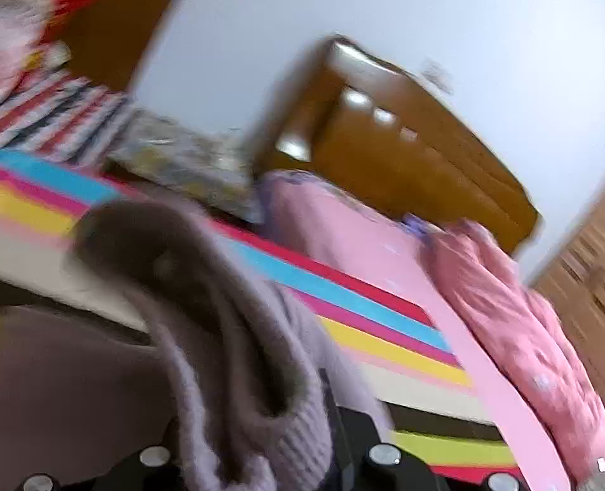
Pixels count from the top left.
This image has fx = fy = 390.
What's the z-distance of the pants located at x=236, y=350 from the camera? 0.09 m.
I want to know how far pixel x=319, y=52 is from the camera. 1.48 m.
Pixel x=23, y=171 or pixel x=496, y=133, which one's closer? Pixel x=23, y=171.
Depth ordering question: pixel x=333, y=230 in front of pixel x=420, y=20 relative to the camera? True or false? True.
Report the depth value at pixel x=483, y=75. 1.70 m.
